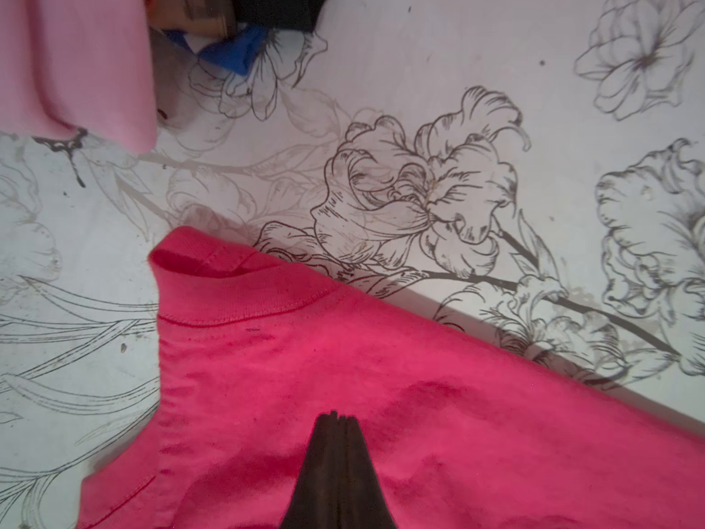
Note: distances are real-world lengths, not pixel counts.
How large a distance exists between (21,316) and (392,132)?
7.17 inches

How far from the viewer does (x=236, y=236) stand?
5.32 inches

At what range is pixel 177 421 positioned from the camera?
5.23 inches

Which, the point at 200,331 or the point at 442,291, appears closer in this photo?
the point at 200,331

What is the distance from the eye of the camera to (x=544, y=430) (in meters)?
0.156

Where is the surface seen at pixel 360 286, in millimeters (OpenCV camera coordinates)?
(3, 9, 143)

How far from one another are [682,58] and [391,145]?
140 millimetres

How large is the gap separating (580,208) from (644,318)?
0.065 metres

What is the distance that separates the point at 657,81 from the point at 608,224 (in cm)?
6.3

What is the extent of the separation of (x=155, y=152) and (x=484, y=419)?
0.620ft

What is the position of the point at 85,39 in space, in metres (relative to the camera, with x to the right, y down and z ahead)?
(-0.065, -0.051, 0.071)

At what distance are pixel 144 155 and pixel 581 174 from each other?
0.198 m

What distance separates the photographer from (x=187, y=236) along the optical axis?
4.73 inches

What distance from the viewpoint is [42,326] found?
132mm

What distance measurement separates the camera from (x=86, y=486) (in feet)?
0.447

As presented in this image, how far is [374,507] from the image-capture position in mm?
61

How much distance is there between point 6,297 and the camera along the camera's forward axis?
0.129 m

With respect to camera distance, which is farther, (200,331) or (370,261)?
(370,261)

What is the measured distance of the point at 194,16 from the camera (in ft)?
0.337

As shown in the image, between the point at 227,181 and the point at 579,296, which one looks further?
the point at 579,296

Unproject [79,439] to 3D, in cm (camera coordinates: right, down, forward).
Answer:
(-12.9, 7.7, 14.0)
